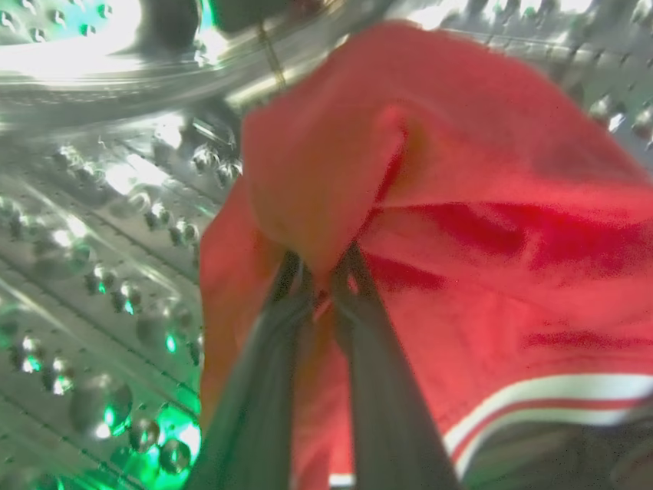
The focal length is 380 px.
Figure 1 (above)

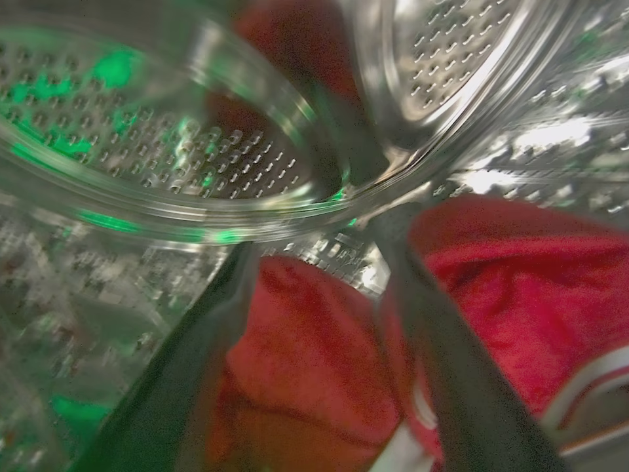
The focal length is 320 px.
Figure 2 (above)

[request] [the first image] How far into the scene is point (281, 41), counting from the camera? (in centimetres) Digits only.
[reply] 26.8
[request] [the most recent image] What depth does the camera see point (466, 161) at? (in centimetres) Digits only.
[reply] 33.8
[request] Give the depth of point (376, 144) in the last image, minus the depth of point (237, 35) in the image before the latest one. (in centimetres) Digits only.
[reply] 7.7
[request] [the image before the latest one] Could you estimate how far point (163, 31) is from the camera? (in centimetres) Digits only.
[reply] 25.1
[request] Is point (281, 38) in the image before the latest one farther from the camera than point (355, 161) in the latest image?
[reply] No.
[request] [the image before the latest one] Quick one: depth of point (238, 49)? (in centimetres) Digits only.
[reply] 27.0
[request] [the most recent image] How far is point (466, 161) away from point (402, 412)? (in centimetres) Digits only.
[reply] 27.0
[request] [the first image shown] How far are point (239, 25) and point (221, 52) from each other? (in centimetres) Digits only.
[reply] 2.4
